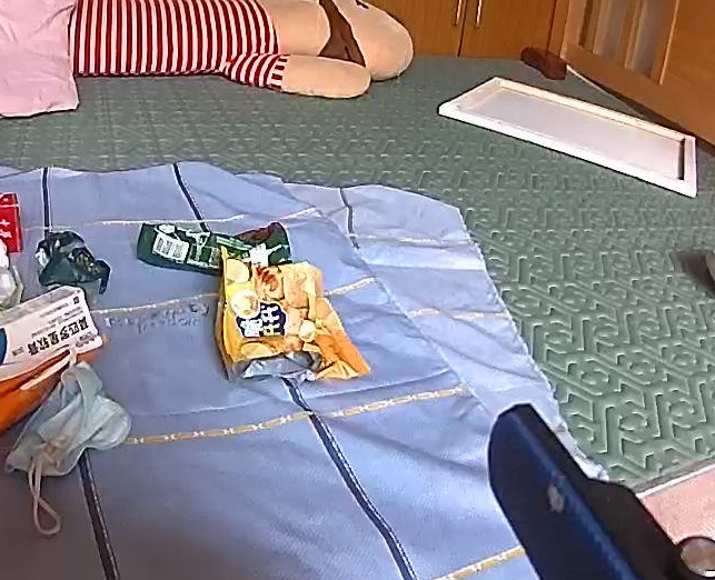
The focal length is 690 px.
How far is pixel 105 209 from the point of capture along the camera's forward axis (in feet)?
2.324

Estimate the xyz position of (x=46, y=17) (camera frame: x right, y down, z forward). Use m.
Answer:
(-0.520, -0.467, 1.014)

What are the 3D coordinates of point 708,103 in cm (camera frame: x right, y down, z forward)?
(81.3, -38.5, 136.1)

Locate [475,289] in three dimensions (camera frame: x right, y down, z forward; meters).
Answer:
(0.120, 0.001, 0.687)

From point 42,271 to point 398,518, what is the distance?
0.339 metres

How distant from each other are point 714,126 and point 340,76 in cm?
84.9

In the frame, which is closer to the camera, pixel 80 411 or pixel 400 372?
pixel 80 411

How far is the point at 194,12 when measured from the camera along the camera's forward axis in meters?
1.206

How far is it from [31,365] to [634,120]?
140.8 cm

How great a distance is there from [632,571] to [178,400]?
43.7 centimetres

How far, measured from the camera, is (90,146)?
0.877 m

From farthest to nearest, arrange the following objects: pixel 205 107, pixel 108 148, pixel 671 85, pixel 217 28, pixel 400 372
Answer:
pixel 671 85, pixel 217 28, pixel 205 107, pixel 108 148, pixel 400 372

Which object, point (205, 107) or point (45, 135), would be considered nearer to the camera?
point (45, 135)

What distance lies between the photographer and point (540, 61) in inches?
69.24

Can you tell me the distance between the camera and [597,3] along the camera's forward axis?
1.704 m

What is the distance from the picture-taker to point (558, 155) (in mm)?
1163

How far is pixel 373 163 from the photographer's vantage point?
38.34 inches

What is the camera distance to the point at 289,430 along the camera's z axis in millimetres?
476

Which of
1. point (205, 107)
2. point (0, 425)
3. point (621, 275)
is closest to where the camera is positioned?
point (0, 425)

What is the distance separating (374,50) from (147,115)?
50.5 centimetres

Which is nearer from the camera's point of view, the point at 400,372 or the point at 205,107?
the point at 400,372

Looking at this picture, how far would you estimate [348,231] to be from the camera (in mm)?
750

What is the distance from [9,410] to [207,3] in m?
1.074
